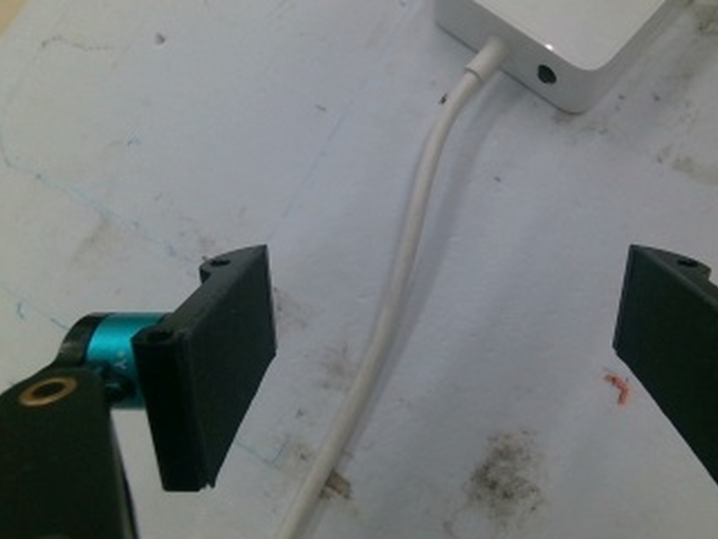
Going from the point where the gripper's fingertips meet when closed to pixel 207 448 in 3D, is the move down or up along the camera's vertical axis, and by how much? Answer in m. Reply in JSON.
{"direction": "down", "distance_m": 0.020}

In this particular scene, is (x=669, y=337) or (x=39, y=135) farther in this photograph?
(x=39, y=135)

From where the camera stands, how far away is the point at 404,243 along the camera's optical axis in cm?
19.8

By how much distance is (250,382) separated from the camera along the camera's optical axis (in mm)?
96

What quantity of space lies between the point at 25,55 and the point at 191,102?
110 millimetres

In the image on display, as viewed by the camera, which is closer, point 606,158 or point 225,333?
point 225,333

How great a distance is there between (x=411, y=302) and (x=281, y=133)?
0.10 metres

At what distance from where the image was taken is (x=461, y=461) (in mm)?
177

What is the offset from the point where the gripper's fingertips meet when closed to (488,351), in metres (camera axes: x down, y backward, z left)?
(0.024, -0.072, -0.030)

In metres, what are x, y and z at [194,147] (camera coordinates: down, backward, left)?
(-0.058, -0.239, 0.078)

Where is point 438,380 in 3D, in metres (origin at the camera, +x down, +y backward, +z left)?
(0.043, -0.186, -0.031)

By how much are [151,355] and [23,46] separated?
0.29 metres

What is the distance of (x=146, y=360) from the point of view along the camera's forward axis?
0.07 m

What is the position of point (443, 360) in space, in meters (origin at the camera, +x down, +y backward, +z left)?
(0.035, -0.187, -0.033)

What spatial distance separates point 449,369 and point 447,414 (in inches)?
0.66

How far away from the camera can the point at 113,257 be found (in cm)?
23.4

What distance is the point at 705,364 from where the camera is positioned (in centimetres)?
7.6

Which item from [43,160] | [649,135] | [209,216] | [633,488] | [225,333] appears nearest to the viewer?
[225,333]

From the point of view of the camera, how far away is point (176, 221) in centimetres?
23.1

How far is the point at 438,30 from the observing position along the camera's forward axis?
8.80 inches

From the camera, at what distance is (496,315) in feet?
0.61

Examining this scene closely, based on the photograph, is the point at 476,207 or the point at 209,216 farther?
the point at 209,216

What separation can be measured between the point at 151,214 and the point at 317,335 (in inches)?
3.96

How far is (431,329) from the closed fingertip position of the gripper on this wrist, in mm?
81

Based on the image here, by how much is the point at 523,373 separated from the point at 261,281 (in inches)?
4.61

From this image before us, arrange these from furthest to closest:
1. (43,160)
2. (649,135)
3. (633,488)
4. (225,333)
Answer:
(43,160) > (649,135) > (633,488) > (225,333)

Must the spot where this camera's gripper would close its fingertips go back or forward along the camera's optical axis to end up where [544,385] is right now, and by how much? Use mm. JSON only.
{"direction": "forward", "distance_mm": 65}
